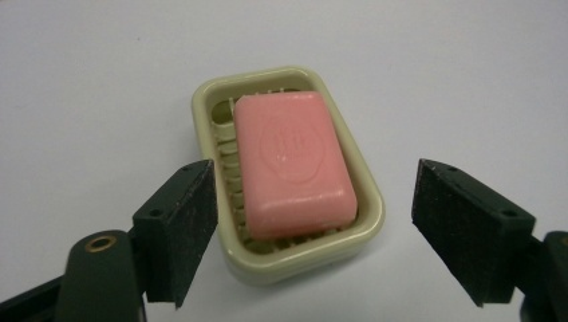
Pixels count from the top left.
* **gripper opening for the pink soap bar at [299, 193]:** 5.1 centimeters
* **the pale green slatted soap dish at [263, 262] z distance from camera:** 13.1 centimeters
